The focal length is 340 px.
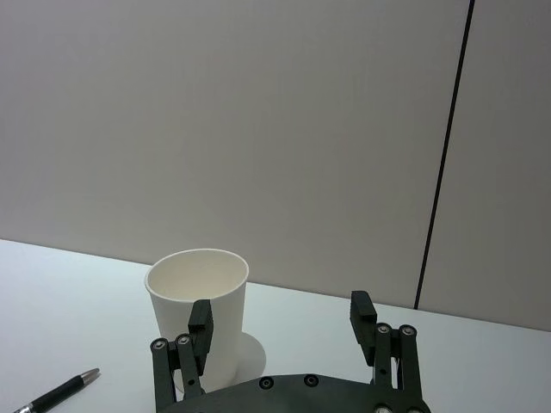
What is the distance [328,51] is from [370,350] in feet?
0.967

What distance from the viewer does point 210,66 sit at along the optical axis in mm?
379

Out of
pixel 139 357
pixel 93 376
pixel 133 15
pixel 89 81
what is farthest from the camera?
pixel 89 81

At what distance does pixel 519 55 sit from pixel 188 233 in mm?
419

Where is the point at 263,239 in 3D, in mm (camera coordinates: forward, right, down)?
(445, -14, 43)

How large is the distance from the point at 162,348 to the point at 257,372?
0.227 meters

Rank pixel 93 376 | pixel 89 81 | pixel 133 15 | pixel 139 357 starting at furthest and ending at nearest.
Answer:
1. pixel 89 81
2. pixel 133 15
3. pixel 139 357
4. pixel 93 376

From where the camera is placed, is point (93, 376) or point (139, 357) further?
point (139, 357)

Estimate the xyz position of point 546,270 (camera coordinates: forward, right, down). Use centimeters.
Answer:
(35.8, 29.0, 6.8)

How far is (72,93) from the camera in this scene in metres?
0.444

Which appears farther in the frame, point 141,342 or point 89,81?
point 89,81

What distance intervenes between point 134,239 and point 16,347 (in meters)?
0.193

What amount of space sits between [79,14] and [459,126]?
17.50 inches

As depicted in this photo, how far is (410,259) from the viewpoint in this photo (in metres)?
0.396

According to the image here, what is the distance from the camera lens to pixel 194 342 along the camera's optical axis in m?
0.138

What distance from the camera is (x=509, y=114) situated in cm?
31.3

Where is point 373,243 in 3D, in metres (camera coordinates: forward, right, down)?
(0.402, 0.118, 0.043)

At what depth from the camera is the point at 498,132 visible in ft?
1.055

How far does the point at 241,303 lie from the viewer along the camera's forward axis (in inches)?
11.06

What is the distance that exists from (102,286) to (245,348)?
231 millimetres

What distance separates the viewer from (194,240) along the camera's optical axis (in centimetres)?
47.8

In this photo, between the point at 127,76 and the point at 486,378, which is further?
the point at 127,76

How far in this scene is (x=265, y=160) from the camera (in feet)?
1.320
